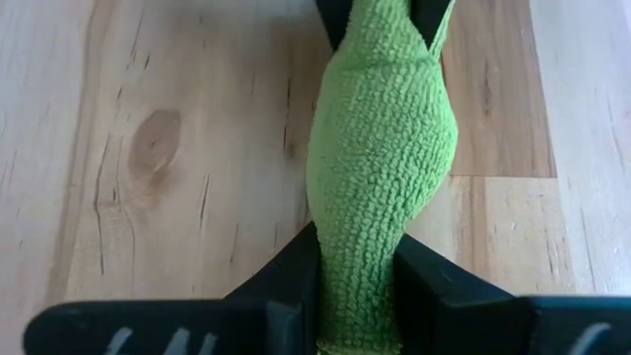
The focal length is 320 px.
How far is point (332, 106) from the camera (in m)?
0.093
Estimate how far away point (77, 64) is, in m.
0.124
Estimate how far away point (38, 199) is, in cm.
11.1
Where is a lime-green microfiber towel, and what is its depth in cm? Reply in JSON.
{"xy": [385, 131], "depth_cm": 8.6}
